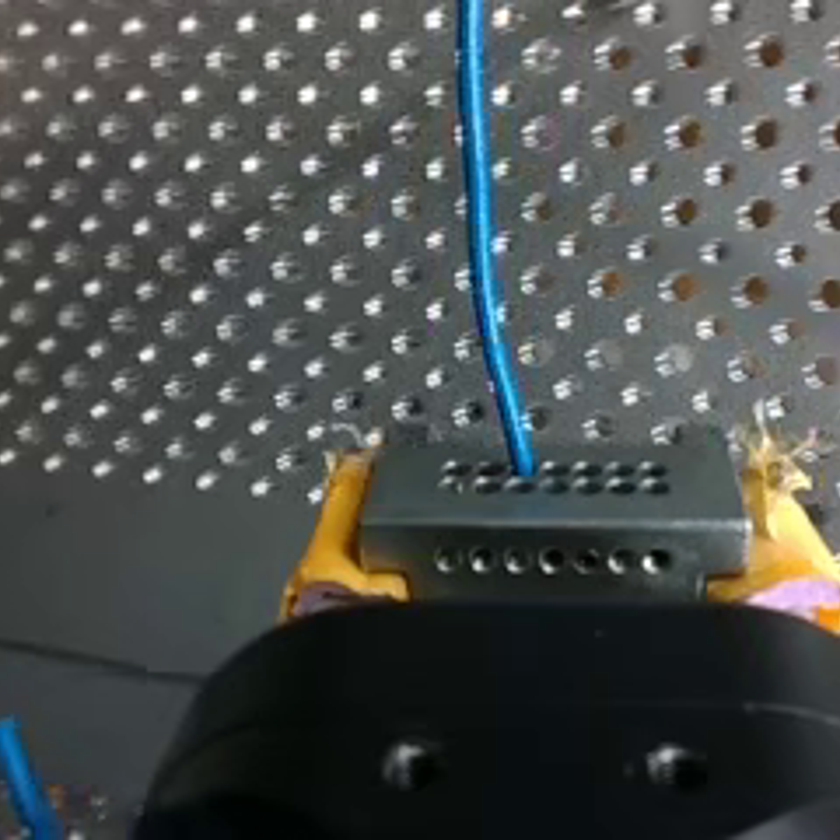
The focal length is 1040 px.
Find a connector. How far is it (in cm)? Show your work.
Pixel: (544, 533)
Edge pixels: (356, 535), (743, 509)
Apparent size = √((743 − 356)² + (535 − 509)²) = 388 px
Actual size ≈ 4.3 cm
Distance from the camera = focal length × actual size / apparent size = 1040 × 4.3 / 388 = 11.5 cm
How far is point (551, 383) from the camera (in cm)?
30.0
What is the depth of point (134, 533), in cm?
35.3
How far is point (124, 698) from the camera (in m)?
0.365
